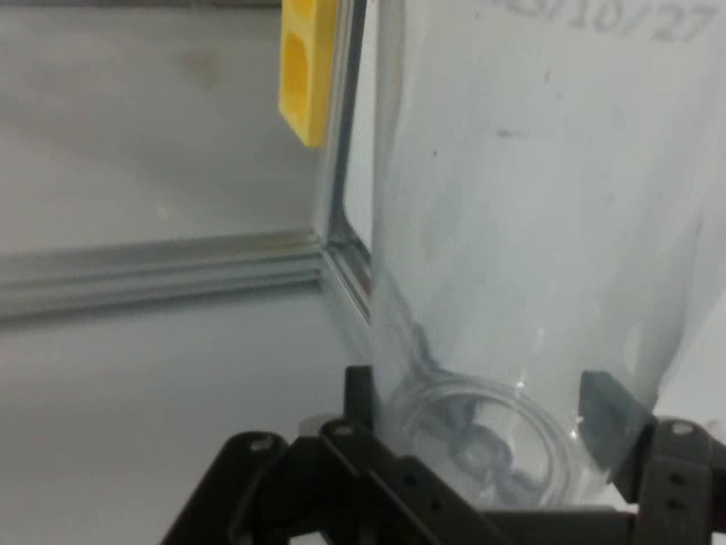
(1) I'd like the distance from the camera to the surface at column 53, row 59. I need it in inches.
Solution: Looks like 63.9 in.
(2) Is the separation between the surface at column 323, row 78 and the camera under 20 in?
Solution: no
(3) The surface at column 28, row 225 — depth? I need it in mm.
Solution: About 1026 mm.
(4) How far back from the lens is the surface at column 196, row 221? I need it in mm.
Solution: That's 1087 mm.
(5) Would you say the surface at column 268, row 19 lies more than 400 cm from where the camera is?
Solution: no
